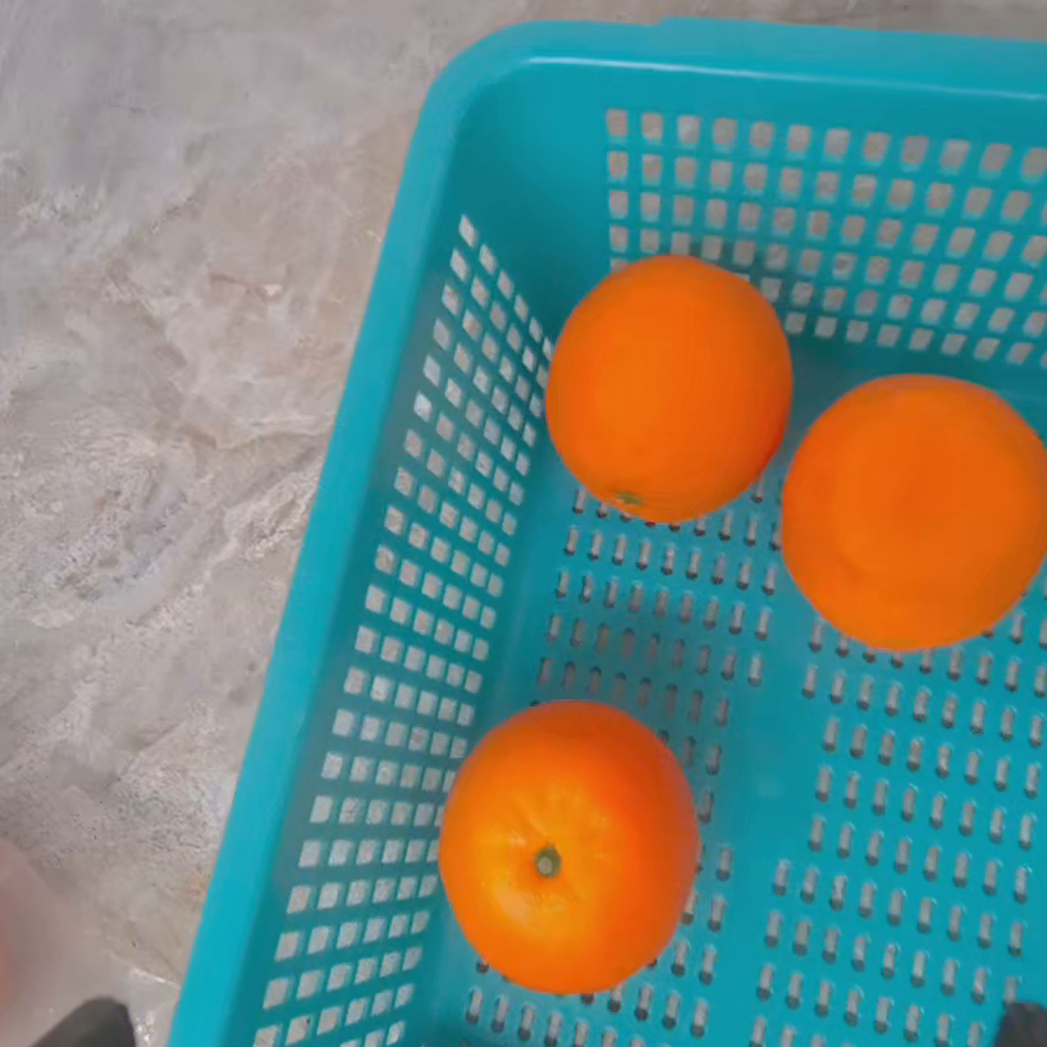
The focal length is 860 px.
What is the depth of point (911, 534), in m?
0.235
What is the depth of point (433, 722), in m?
0.278
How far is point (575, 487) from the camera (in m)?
0.332
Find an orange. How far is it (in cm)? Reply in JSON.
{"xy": [570, 845], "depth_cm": 23.6}
